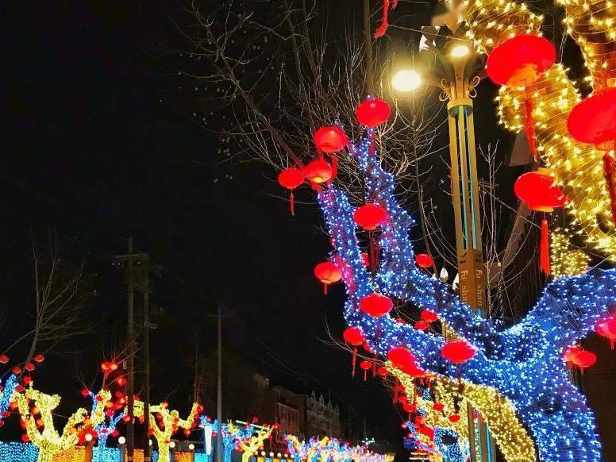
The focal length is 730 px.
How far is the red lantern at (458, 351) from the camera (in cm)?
768.4
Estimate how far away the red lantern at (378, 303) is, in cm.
832.0
